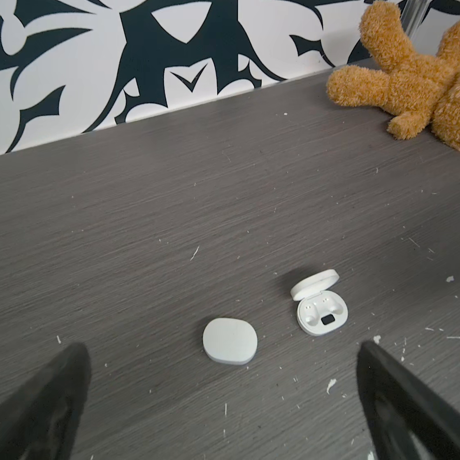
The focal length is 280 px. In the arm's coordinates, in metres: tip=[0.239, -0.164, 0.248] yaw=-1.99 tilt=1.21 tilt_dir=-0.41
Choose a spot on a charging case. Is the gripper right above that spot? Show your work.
Charging case: pixel (323, 314)
Where the gripper would land: (223, 433)
Error right in the picture ≈ 0.118 m
Error up in the picture ≈ 0.098 m
Picture right, in the arm's axes = (cos(yaw), sin(yaw)) = (cos(-1.99), sin(-1.99)) = (-0.407, -0.913)
Picture up, in the arm's axes = (-sin(yaw), cos(yaw)) = (0.913, -0.407)
Move = error right × picture right + error up × picture up = 0.118 × (-0.407, -0.913) + 0.098 × (0.913, -0.407) = (0.041, -0.148) m
Target = tip + move = (0.239, -0.164) + (0.041, -0.148) = (0.280, -0.312) m
Length of the move = √(0.041² + (-0.148)²) = 0.154 m
Lined up (within 0.02 m)? 0.154 ≥ 0.02, so no
